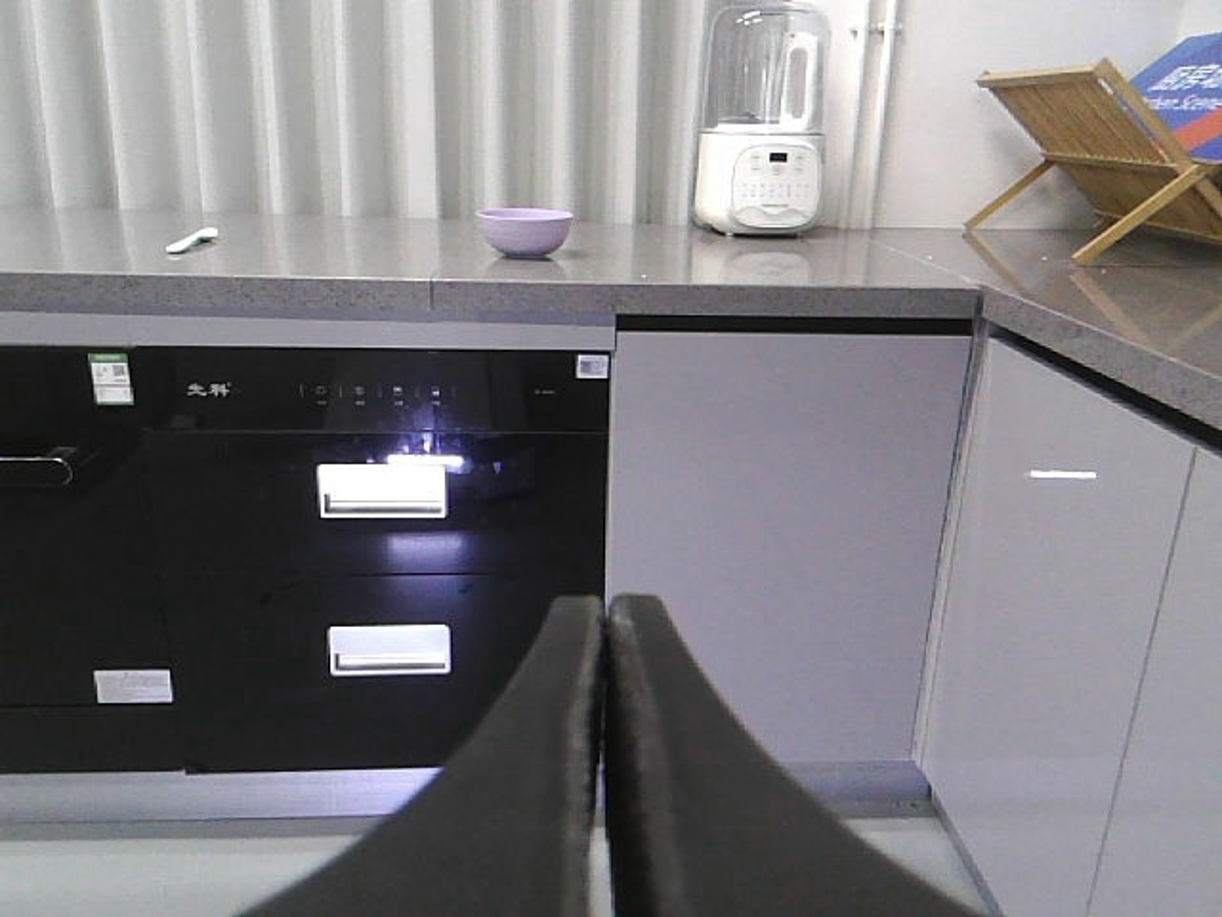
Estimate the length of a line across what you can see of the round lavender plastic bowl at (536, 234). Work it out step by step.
Actual size: about 11.8 cm
Edge pixels: (482, 234), (568, 234)
Apparent size = 568 - 482 = 86 px
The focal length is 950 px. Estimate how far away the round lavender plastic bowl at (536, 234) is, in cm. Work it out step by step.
Distance = focal length * actual size / apparent size = 950 * 11.8 / 86 = 130.3 cm
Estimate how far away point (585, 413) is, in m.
1.235
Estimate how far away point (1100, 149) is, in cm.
149.8
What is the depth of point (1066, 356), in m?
1.008
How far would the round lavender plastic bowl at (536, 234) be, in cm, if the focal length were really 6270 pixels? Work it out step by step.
Distance = focal length * actual size / apparent size = 6270 * 11.8 / 86 = 860.3 cm
